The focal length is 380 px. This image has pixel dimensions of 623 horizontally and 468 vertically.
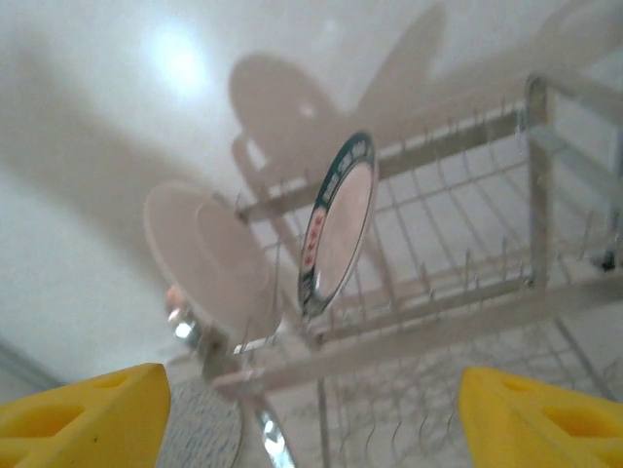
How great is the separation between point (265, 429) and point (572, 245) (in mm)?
573

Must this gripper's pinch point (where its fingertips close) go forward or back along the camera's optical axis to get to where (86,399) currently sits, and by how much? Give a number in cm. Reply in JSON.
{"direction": "back", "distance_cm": 2.1}

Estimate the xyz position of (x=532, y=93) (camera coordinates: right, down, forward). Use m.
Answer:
(0.234, -0.152, 0.401)

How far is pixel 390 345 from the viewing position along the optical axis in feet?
0.899

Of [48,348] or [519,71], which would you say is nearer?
[519,71]

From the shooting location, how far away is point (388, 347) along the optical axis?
0.275 metres

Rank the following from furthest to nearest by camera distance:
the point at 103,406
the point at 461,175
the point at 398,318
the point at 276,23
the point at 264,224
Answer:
the point at 398,318, the point at 264,224, the point at 461,175, the point at 276,23, the point at 103,406

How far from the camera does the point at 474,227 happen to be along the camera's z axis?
24.09 inches

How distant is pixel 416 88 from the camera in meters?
0.468

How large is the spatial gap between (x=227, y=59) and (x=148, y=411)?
437 mm

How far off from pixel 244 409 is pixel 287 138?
483 millimetres

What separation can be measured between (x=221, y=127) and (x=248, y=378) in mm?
330

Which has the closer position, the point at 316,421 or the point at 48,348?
the point at 316,421

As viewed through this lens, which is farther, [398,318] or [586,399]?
[398,318]

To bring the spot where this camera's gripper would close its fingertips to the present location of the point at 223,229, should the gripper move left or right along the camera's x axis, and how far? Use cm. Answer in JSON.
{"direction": "left", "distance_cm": 8.8}

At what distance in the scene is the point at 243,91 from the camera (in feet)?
1.525

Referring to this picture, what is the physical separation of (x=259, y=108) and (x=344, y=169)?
15.8 centimetres

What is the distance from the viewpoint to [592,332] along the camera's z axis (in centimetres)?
54.2

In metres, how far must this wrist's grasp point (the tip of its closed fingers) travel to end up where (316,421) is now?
0.597

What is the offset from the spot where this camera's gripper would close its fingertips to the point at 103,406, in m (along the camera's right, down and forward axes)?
(-0.039, -0.005, -0.024)

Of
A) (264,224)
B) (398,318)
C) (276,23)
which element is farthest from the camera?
(398,318)

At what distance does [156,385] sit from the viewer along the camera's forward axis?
3.45 inches

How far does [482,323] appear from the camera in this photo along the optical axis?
0.855 feet

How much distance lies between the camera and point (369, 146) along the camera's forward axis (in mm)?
330

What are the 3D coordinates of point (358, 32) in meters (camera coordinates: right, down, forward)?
(0.053, -0.229, 0.426)

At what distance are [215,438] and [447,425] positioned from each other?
0.384m

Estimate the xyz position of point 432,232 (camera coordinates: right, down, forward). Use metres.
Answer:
(0.196, -0.007, 0.618)
